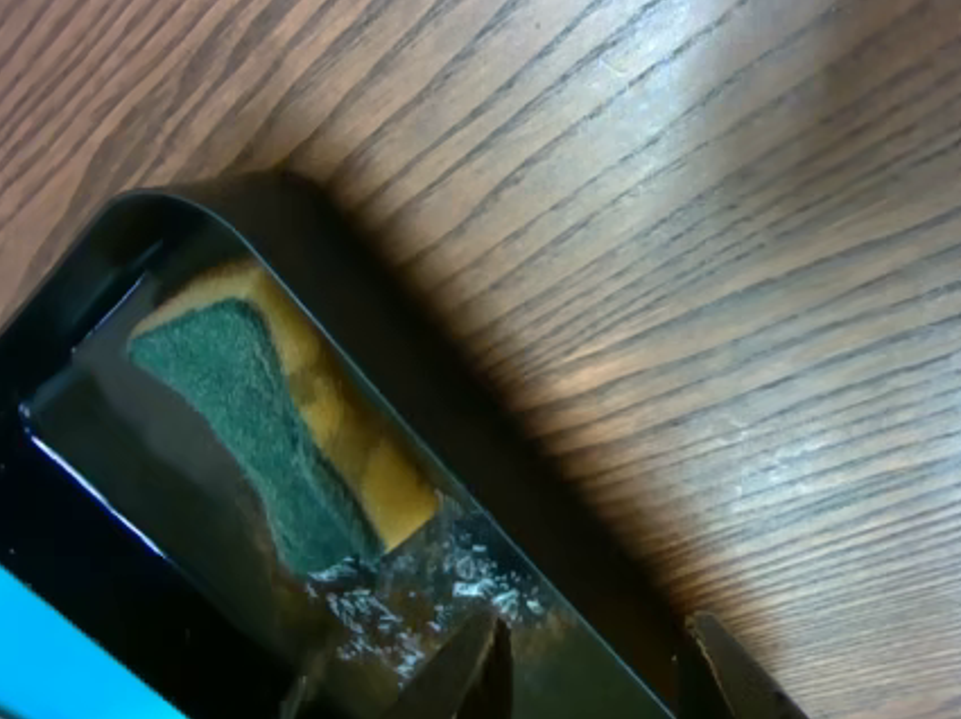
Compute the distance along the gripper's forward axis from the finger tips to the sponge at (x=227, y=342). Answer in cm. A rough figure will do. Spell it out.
Eleven centimetres.
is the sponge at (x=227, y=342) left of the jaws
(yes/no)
Yes.
